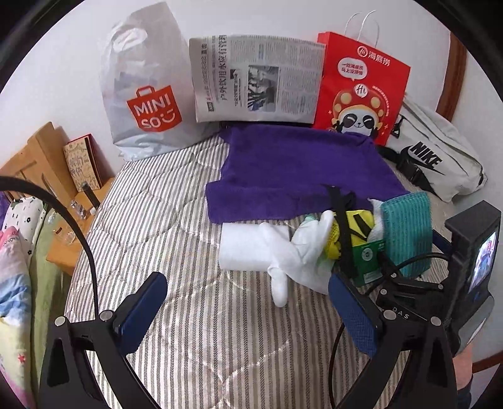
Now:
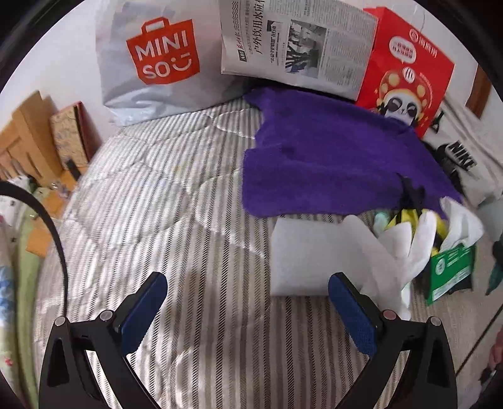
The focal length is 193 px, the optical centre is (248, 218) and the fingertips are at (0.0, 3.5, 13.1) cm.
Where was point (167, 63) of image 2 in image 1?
[158, 117]
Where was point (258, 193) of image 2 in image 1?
[216, 210]
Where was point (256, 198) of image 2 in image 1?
[215, 213]
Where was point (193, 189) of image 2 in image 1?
[179, 208]
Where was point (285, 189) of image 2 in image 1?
[233, 206]
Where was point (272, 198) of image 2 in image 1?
[225, 212]
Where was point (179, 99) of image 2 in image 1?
[170, 141]
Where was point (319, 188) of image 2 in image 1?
[259, 204]
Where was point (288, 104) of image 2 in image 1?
[249, 138]
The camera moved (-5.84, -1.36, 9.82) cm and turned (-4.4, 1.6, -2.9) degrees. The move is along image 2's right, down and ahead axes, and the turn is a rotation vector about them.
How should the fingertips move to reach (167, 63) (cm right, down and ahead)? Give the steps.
Same point in image 1: (158, 117)
Lens distortion: too large to triangulate
Depth ≈ 17.3 cm
Right of the camera ≈ -10.5 cm
Down from the camera ≈ -20.1 cm
Offset = (right, down, depth) − fingertips = (-10.5, -20.1, 17.3) − (0.0, 3.5, 13.1) = (-10.5, -23.6, 4.2) cm
Between the fingers? no
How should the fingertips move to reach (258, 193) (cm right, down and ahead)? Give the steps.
Same point in image 1: (216, 210)
Lens distortion: small
With the camera's turn undone = (216, 210) rotated by (4.4, -1.6, 2.9) degrees = (211, 193)
Disparity in x = 211 − 258 = -47 px
Pixels from centre = 211 − 248 = -37 px
Depth = (focal length × move right − pixels from centre × move ahead) / disparity = (193 × (-5.84) − (-37) × 9.82) / (-47) = (-1127.12 − (-363.34)) / (-47) = -763.78 / (-47) = 16.3 cm
Right of the camera = (x − centre x) × depth / focal length = (258 − 248) × 16.3 / 193 = 0.8 cm
Down from the camera = (y − centre y) × depth / focal length = (193 − 218) × 16.3 / 193 = -2.1 cm
Offset = (right, down, depth) − fingertips = (0.8, -2.1, 16.3) − (0.0, 3.5, 13.1) = (0.8, -5.6, 3.2) cm
Between the fingers? no
